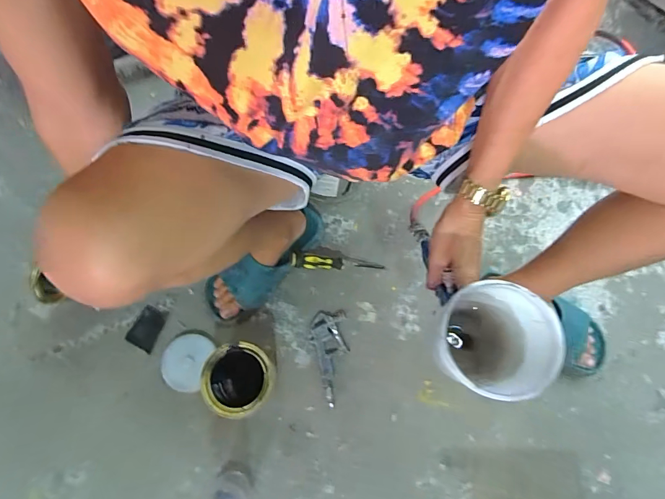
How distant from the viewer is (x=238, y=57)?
0.758 ft

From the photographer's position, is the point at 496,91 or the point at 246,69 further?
the point at 496,91

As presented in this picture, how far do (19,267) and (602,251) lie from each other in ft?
3.147

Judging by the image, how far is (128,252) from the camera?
27.5 centimetres

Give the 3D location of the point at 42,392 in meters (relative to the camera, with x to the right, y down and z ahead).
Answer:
(-0.505, 0.248, 0.651)

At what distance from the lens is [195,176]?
0.328 m

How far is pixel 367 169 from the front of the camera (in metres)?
0.368

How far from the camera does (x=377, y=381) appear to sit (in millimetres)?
709

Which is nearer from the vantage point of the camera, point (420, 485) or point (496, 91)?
point (496, 91)

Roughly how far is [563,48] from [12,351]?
0.902 metres

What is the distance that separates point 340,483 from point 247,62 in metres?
0.665

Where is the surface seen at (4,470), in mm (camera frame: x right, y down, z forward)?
(-533, 358, 609)

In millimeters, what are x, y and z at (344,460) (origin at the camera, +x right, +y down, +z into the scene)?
(19, 359, 664)

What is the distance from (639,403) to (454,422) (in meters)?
0.346

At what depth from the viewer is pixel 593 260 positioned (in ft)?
1.712

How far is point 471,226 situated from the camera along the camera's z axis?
17.26 inches

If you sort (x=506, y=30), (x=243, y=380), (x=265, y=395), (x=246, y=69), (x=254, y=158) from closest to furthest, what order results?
(x=246, y=69) < (x=506, y=30) < (x=254, y=158) < (x=265, y=395) < (x=243, y=380)

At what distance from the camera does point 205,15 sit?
0.673 ft

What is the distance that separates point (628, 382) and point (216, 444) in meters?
0.754

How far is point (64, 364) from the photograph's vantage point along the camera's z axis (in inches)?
26.34

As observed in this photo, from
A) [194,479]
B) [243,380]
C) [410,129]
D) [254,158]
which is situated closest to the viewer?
[410,129]

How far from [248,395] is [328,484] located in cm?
21.3

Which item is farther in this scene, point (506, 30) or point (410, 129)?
point (410, 129)
